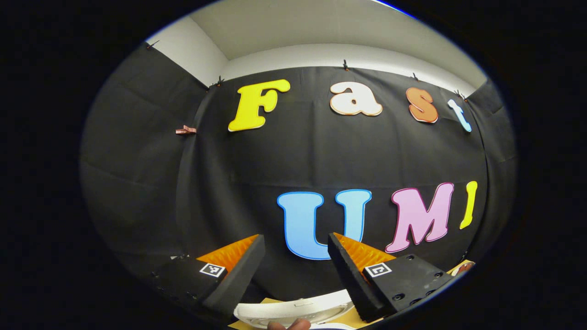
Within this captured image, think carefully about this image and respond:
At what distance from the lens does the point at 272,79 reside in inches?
25.13

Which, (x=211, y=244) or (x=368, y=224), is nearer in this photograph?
(x=368, y=224)

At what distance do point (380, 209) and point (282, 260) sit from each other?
0.41m

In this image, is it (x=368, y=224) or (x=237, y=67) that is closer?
(x=368, y=224)

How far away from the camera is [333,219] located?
45.9 cm

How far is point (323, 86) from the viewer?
0.58 meters

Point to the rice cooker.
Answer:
(293, 312)

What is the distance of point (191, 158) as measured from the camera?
0.59m

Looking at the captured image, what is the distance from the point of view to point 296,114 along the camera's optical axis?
0.57 meters

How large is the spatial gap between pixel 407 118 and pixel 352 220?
0.54m

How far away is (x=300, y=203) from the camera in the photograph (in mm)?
489

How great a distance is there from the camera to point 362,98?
20.81 inches

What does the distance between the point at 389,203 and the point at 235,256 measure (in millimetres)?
516

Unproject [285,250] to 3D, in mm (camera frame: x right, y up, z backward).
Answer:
(-36, -340, -455)

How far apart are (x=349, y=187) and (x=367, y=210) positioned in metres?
0.12

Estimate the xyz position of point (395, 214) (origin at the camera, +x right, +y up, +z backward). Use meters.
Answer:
(0.363, -0.187, -0.414)

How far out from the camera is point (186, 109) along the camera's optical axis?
58.3cm

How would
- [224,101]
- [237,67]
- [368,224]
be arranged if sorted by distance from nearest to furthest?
[368,224]
[224,101]
[237,67]
